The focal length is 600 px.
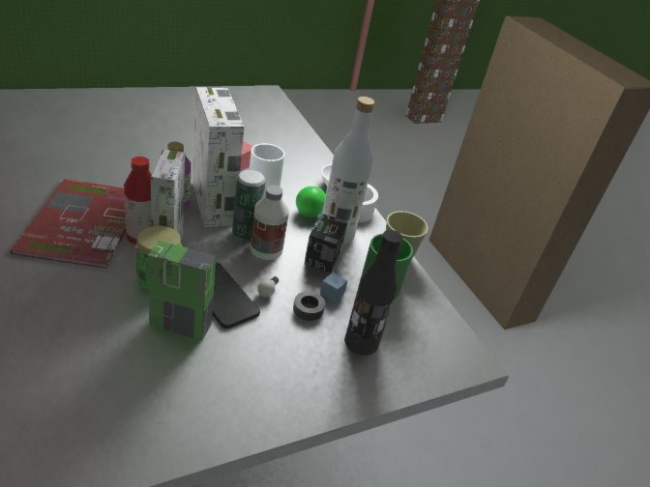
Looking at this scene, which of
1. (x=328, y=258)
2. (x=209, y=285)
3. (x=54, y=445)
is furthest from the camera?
(x=328, y=258)

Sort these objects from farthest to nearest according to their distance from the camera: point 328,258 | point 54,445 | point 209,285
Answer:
point 328,258 > point 209,285 > point 54,445

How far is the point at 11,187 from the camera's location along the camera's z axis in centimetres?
118.9

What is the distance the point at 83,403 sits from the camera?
843 millimetres

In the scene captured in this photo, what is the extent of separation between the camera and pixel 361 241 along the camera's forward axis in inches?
48.76

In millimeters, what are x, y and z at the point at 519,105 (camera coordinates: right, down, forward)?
(708, -500, 2131)

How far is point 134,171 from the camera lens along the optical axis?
3.410 feet

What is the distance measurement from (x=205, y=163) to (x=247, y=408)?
1.546 feet

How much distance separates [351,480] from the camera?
1.763m

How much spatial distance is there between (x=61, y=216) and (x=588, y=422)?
1.837 meters

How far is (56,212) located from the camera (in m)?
1.139

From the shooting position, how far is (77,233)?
110.3 cm

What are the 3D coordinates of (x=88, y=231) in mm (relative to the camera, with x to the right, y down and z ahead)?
(-429, -22, 1111)

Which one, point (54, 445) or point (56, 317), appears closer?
point (54, 445)

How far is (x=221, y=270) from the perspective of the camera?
1.089 metres

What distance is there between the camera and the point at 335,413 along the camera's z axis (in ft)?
2.931

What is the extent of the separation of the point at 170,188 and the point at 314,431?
17.61 inches

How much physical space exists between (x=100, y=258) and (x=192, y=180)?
0.994ft

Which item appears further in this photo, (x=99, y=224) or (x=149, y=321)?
(x=99, y=224)

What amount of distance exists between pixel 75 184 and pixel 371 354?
685mm

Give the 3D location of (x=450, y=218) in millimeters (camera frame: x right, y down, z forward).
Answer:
(552, -109, 2602)

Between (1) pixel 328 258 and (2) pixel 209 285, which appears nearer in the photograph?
(2) pixel 209 285

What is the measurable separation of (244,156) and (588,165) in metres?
1.182
